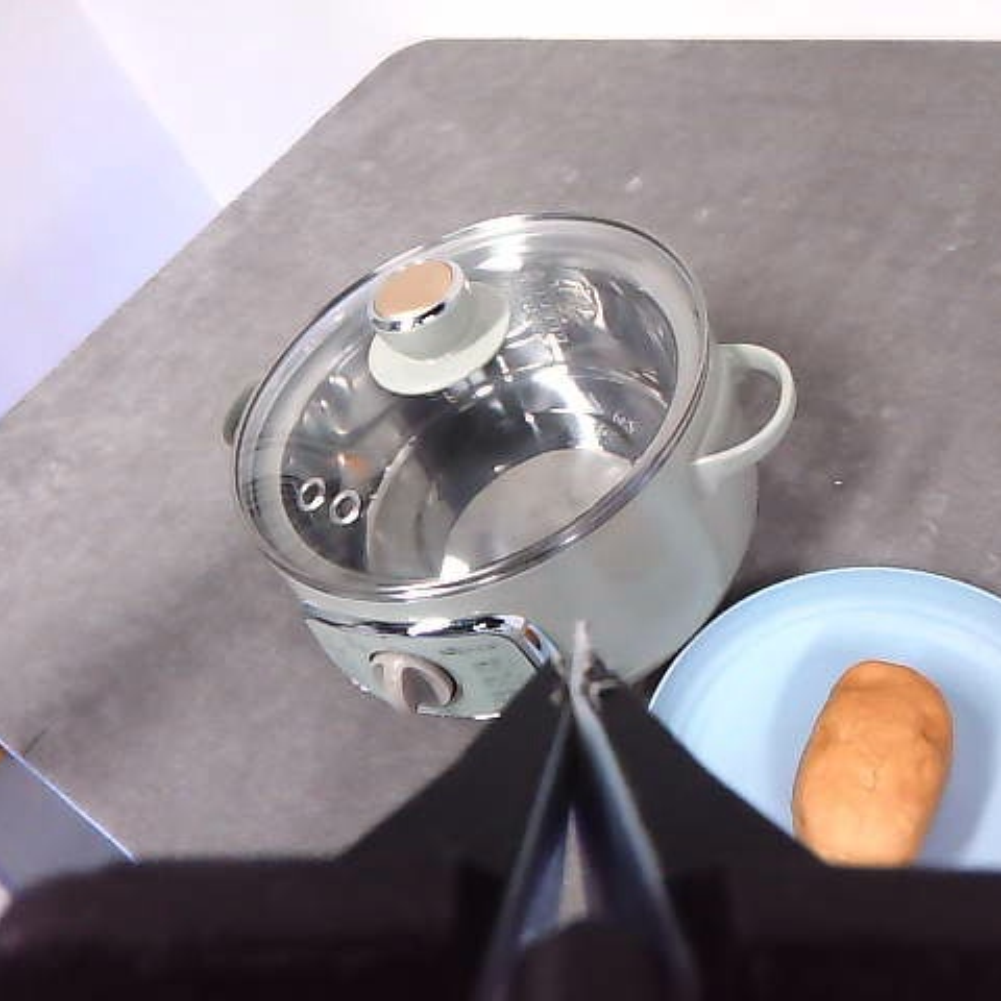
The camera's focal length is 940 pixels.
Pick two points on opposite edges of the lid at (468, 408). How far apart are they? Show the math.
True size: about 23.4 cm
Edges: (255, 526), (693, 284)
Size in the image = sqrt((693 - 255)^2 + (526 - 284)^2) = 500 px
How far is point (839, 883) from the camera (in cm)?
5.7
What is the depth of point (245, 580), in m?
0.61
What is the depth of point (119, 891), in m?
0.05
